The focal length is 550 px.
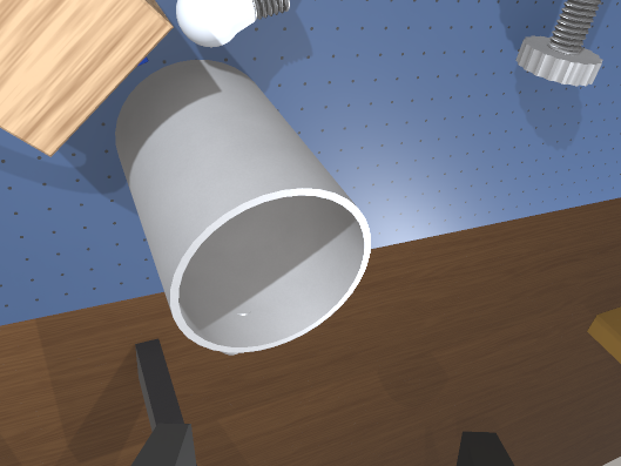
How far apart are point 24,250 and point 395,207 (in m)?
0.231

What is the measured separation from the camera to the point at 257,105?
24.0 cm

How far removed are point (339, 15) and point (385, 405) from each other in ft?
7.870

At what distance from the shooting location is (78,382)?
1.590 m

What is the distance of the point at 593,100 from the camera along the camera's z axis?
0.408 metres

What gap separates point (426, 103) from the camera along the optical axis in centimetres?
34.2

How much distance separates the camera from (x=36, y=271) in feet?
0.985

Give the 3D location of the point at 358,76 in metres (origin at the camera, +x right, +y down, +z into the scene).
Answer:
(0.027, -0.088, 0.308)

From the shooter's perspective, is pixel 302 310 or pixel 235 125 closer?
pixel 235 125

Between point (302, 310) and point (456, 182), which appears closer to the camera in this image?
point (302, 310)

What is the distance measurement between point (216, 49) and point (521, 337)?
269.4 cm

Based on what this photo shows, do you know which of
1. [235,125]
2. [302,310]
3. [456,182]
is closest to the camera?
[235,125]

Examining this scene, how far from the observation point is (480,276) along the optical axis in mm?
2158

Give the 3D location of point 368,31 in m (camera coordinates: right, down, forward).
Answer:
(0.031, -0.108, 0.293)

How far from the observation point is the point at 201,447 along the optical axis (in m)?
2.061

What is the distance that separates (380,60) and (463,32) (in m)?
0.055

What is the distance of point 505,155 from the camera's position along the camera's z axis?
0.404 metres
